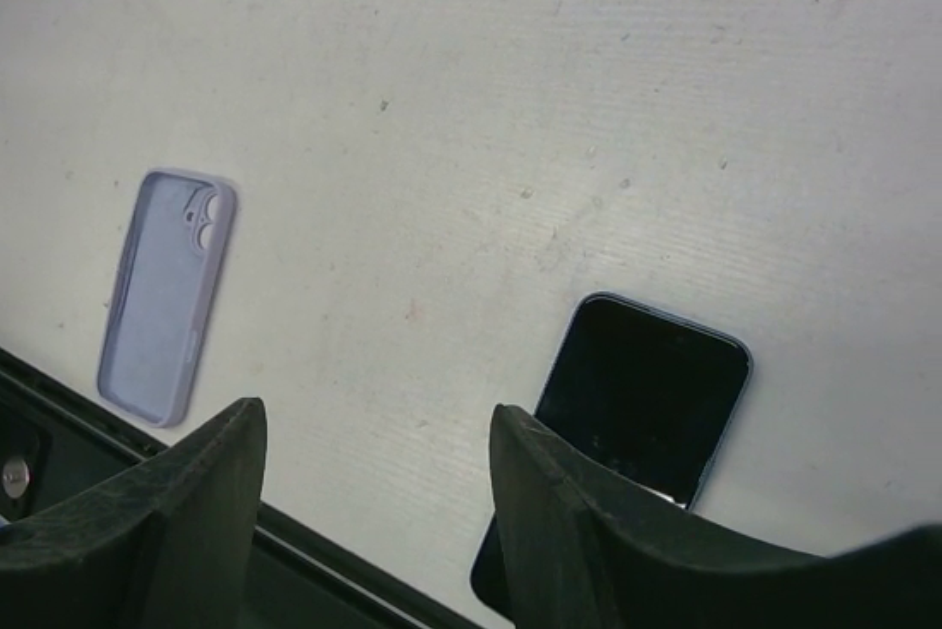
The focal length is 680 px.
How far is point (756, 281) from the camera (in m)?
0.256
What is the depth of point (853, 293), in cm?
24.0
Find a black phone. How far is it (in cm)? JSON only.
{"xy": [643, 391], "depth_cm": 26.5}
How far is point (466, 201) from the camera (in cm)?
31.8
